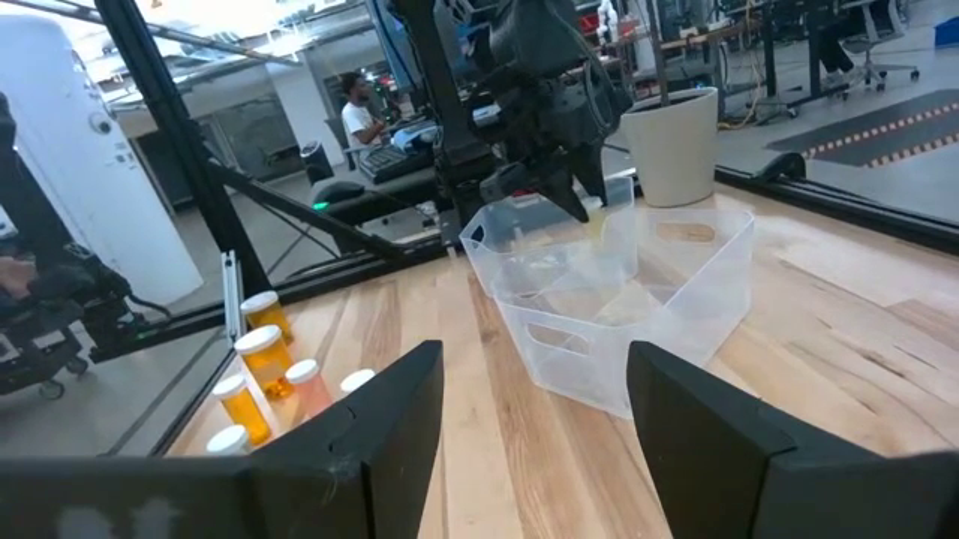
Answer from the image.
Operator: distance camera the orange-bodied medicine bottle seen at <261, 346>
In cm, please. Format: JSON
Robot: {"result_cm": 49.2}
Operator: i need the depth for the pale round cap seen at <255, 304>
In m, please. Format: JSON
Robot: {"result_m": 0.597}
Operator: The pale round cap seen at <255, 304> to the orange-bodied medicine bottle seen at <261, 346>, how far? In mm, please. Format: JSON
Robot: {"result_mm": 125}
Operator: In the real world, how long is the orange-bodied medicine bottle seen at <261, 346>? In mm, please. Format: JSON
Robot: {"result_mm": 76}
